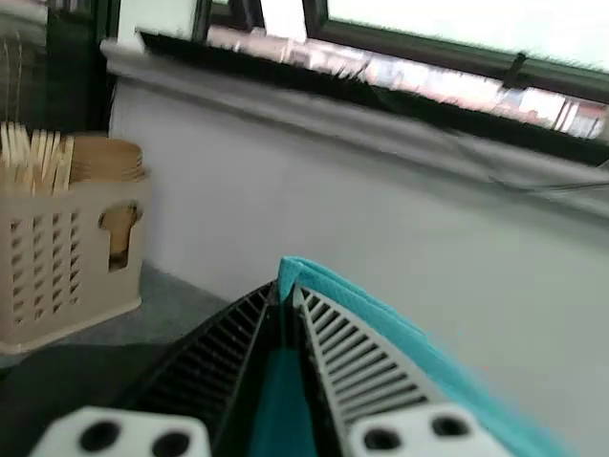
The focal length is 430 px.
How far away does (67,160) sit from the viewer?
33.3 centimetres

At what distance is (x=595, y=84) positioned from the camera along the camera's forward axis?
412 millimetres

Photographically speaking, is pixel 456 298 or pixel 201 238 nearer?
pixel 456 298

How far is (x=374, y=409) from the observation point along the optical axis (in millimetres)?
80

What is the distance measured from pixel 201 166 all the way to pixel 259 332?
0.438 metres

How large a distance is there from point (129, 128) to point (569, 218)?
503mm

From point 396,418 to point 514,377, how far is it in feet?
1.328

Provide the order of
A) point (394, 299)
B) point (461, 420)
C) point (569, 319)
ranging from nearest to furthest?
point (461, 420)
point (569, 319)
point (394, 299)

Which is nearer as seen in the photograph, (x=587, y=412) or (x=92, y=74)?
(x=587, y=412)

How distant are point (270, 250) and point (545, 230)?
11.16 inches

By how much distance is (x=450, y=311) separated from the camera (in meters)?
0.434

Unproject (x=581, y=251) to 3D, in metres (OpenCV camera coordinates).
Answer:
(0.245, 0.021, 0.383)

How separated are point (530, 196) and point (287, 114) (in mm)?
240

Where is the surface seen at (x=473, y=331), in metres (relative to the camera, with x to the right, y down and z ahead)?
(0.167, 0.101, 0.428)

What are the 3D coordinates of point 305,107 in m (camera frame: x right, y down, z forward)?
(0.001, -0.118, 0.423)

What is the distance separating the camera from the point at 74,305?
0.412 meters

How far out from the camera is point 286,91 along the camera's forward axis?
42.7cm

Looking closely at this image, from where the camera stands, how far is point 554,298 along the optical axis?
0.397 metres

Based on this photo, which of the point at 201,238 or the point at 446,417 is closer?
the point at 446,417

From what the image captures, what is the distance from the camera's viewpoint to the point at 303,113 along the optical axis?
0.426 metres

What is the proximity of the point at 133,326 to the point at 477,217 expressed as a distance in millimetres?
368

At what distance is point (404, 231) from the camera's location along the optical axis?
0.443 m

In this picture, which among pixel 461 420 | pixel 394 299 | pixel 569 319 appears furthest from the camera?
pixel 394 299
